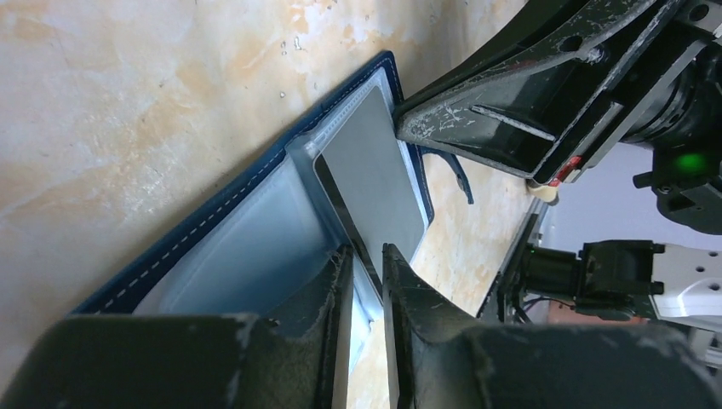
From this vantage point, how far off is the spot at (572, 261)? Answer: Looks like 44.4 centimetres.
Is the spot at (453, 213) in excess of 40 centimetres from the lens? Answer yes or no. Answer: no
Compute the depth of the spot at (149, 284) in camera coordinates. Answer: Somewhere near 8.9 centimetres.
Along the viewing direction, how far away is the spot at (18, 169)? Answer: I'd estimate 7.0 centimetres.
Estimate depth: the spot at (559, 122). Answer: Somewhere near 17.7 centimetres.
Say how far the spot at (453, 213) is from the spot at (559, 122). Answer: Close to 11.1 centimetres.
